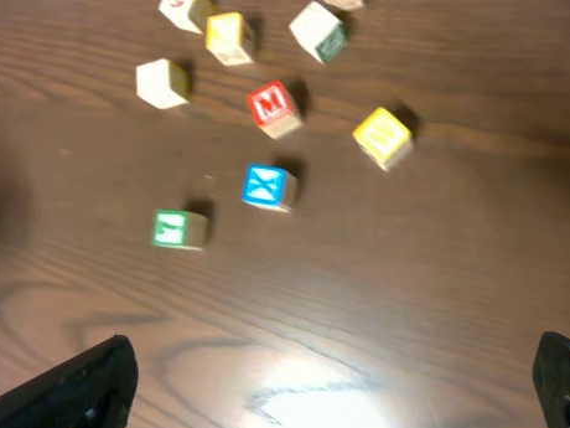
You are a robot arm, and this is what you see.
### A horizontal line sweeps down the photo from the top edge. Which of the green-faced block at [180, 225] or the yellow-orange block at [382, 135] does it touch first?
the yellow-orange block

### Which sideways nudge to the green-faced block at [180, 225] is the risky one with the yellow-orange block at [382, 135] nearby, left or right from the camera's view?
right

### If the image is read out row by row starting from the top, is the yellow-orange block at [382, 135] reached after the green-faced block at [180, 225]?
no

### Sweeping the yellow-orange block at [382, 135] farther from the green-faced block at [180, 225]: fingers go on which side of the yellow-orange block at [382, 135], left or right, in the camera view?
left

